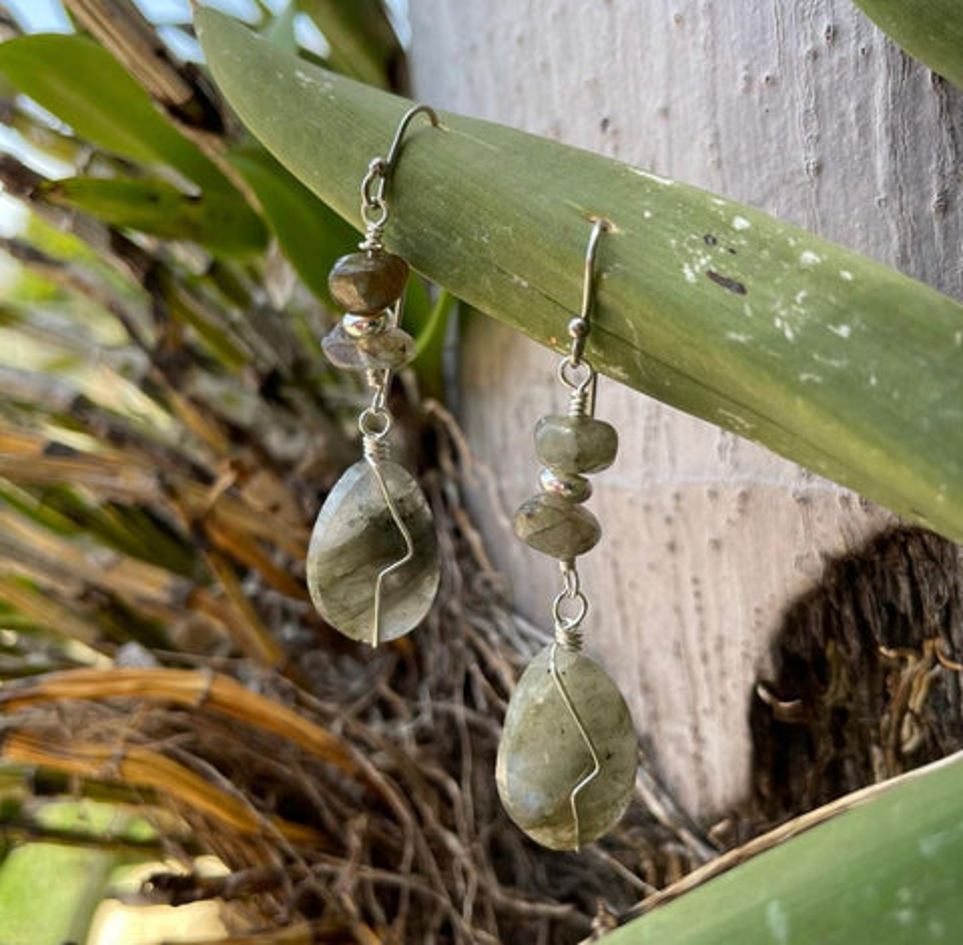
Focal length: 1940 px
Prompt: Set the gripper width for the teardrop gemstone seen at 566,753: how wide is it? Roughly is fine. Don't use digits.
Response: one centimetre

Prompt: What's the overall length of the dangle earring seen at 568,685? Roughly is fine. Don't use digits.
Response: five centimetres

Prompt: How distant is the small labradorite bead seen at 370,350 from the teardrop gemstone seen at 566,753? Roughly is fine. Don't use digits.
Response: four centimetres

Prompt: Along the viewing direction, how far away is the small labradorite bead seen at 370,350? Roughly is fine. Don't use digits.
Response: seventeen centimetres

